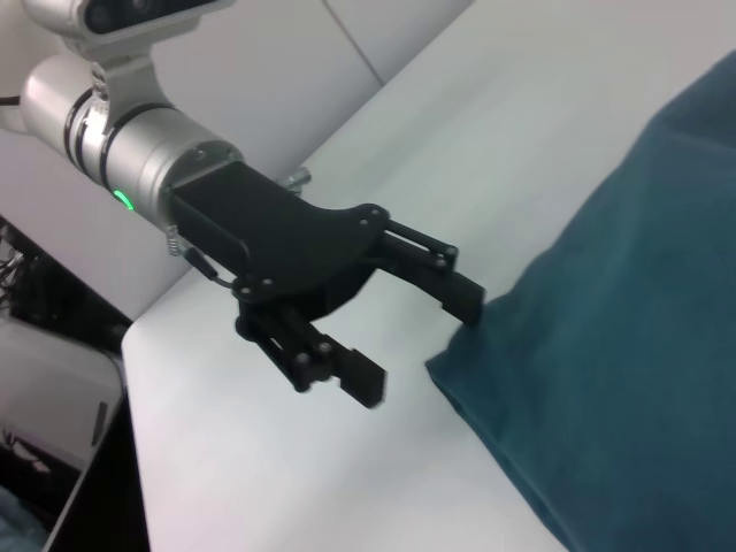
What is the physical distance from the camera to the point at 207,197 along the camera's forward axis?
0.353 m

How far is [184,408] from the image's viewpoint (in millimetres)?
571

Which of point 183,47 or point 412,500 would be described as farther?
point 183,47

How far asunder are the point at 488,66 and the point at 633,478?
45.0cm

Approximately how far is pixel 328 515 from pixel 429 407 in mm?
81

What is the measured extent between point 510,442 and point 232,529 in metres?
0.191

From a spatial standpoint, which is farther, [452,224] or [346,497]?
[452,224]

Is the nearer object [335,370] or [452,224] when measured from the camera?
[335,370]

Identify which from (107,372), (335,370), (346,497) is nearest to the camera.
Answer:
(335,370)

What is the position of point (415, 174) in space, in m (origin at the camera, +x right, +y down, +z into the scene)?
(0.034, -0.089, 0.593)

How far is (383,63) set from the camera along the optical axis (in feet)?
2.593

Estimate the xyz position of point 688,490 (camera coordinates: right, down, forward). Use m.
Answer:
(0.123, 0.084, 0.277)

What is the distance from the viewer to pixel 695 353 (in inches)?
12.42

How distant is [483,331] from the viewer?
15.84 inches

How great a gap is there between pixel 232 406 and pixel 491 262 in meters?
0.226

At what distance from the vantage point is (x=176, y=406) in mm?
581

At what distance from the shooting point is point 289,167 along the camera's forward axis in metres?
0.795

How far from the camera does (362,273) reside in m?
0.338

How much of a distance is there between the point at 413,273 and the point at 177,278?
0.480 meters

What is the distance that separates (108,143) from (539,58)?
0.371m

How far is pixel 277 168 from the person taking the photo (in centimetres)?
78.8

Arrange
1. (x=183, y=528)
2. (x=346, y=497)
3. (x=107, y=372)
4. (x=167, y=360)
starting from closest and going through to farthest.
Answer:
(x=346, y=497), (x=183, y=528), (x=167, y=360), (x=107, y=372)

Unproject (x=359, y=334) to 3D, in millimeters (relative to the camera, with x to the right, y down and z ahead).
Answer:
(-11, 39, 486)
